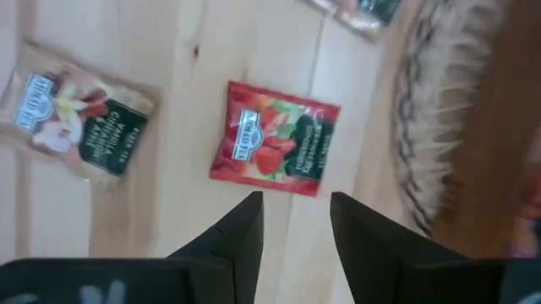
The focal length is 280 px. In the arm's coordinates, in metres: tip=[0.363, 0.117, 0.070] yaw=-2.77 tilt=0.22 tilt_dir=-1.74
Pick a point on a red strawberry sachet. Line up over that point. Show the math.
Red strawberry sachet: at (271, 155)
Going straight down, the gripper lands at: (273, 161)
Offset right in the picture ≈ -0.002 m
Offset up in the picture ≈ 0.004 m
Picture right, in the arm's axes = (cos(yaw), sin(yaw)) = (cos(-2.77), sin(-2.77)) = (-0.932, -0.363)
Picture up, in the arm's axes = (-sin(yaw), cos(yaw)) = (0.363, -0.932)
Move = offset right × picture right + offset up × picture up = -0.002 × (-0.932, -0.363) + 0.004 × (0.363, -0.932) = (0.003, -0.003) m
Goal = tip + move = (0.363, 0.117) + (0.003, -0.003) = (0.366, 0.114) m
Distance to move = √(0.003² + (-0.003)²) = 0.004 m
Lined up already (within 0.02 m)? 0.004 < 0.02, so yes
